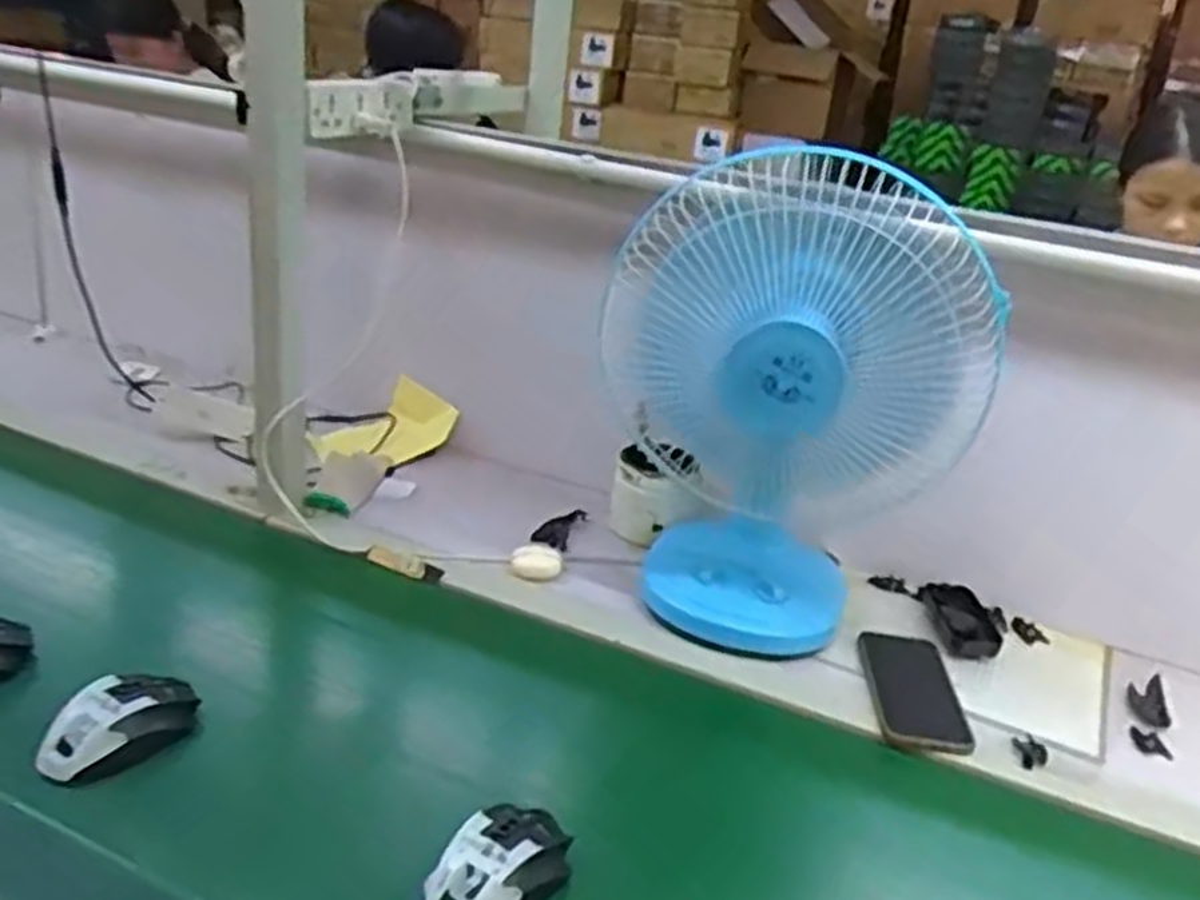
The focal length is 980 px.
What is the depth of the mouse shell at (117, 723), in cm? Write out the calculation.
Edges: (37, 771), (189, 683)
True span parallel to the image plane ≈ 13.3 cm
Span in the image = √((189 - 37)² + (771 - 683)²) = 176 px
Distance from the camera = focal length · true span / span in the image = 980 · 13.3 / 176 = 74.1 cm
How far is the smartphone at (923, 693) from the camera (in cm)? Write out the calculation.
Edges: (860, 633), (970, 754)
True span parallel to the image plane ≈ 14.9 cm
Span in the image = √((970 - 860)² + (754 - 633)²) = 164 px
Distance from the camera = focal length · true span / span in the image = 980 · 14.9 / 164 = 89.0 cm
